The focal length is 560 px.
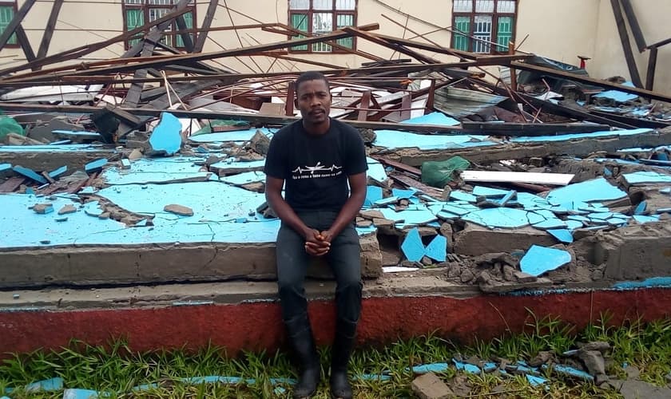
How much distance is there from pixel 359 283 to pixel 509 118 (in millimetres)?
4726

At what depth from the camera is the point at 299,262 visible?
3102mm

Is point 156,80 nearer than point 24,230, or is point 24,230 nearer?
point 24,230

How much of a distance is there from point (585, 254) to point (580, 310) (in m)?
0.36

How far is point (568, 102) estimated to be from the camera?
26.5 ft

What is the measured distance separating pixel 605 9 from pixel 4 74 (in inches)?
515

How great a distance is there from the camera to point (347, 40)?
14102 mm

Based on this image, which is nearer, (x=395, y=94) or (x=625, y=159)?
(x=625, y=159)

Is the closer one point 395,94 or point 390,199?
point 390,199

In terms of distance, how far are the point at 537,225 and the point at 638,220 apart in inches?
25.8

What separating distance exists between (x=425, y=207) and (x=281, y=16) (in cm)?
1066

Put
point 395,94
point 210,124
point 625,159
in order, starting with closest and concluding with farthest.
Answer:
point 625,159, point 210,124, point 395,94

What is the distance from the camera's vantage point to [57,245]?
3.18 m

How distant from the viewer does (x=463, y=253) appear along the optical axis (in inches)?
144

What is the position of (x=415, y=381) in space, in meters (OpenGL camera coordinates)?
(0.44, -0.99, -3.07)

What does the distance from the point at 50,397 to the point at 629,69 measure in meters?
12.7

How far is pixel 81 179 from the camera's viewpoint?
476cm

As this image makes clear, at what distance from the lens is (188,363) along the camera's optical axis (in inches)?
128

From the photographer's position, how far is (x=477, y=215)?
3854 millimetres

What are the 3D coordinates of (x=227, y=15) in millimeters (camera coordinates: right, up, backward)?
(-2639, 4490, -13727)

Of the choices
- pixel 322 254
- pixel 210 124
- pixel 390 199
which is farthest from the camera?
pixel 210 124

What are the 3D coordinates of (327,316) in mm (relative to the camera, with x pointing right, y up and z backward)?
(-44, -680, -3273)

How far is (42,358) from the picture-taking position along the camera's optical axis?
3.15 meters
